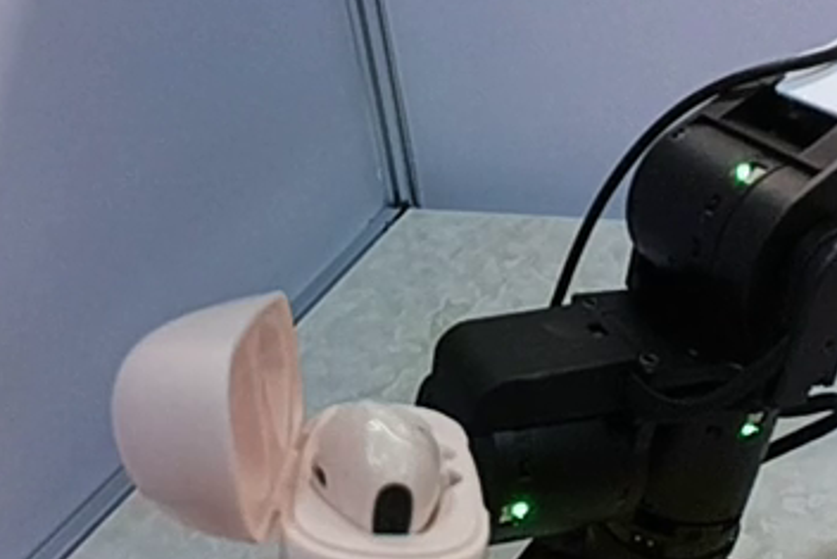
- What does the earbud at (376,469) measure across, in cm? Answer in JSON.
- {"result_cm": 1.3}
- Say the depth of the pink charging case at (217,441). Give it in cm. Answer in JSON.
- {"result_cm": 7.0}
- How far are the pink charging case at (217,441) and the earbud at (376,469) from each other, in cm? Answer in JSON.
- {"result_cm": 1.5}
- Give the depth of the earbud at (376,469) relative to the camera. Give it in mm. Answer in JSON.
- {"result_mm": 72}
